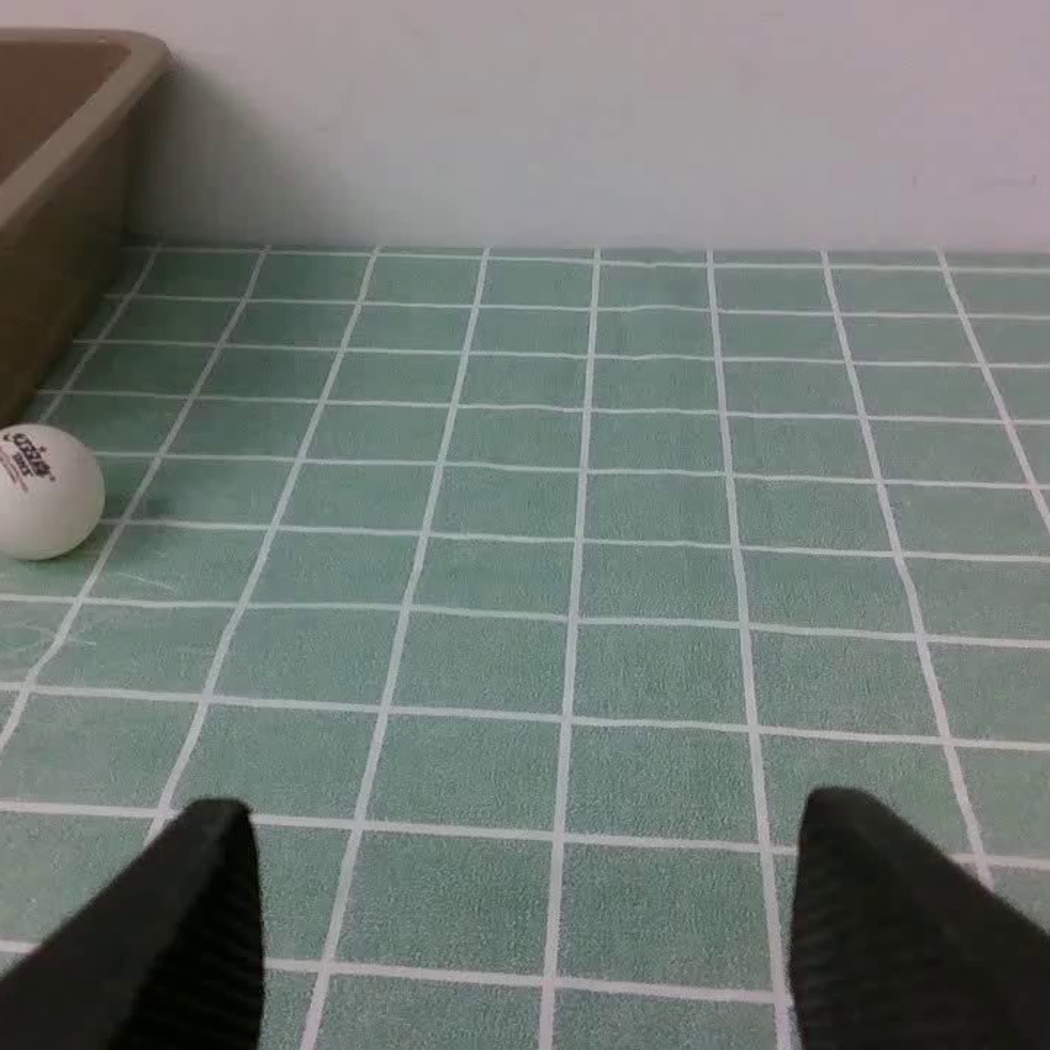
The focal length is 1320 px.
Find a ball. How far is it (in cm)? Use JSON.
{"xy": [32, 490], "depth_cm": 37.6}
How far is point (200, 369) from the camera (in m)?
0.497
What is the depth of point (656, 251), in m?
0.573
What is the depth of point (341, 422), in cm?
46.6
